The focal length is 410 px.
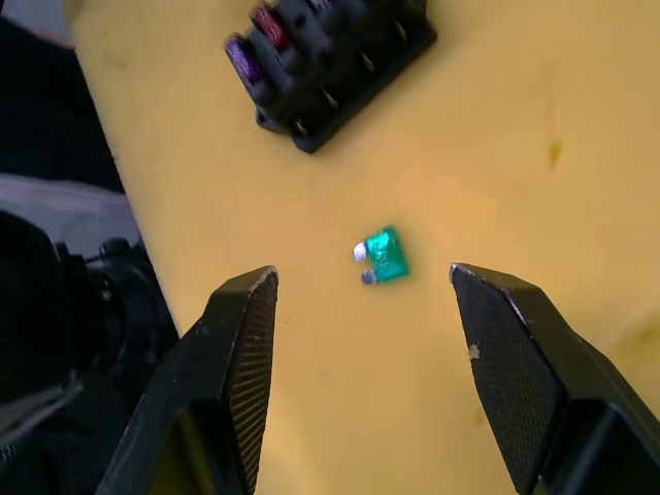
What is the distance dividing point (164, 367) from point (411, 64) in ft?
0.428

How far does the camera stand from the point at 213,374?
0.062m

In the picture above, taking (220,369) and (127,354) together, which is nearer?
(220,369)

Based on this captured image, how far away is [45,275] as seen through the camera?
0.799 feet

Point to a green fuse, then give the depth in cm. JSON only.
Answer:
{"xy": [383, 255], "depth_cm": 13.8}

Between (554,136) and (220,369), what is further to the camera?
(554,136)

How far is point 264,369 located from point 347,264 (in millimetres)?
73

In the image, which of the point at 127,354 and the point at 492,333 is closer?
the point at 492,333

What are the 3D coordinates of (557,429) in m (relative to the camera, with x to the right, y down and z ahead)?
(0.034, 0.028, 0.061)

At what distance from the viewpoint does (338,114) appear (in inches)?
5.88

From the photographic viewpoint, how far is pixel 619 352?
0.357 ft

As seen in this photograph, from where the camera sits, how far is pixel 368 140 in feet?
0.510

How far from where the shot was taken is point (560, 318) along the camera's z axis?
72 mm

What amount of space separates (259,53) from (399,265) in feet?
0.292

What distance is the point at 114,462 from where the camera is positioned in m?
0.056

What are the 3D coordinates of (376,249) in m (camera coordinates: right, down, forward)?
(0.016, 0.002, 0.139)

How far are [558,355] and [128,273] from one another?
11.49 inches

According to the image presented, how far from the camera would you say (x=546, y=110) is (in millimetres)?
123
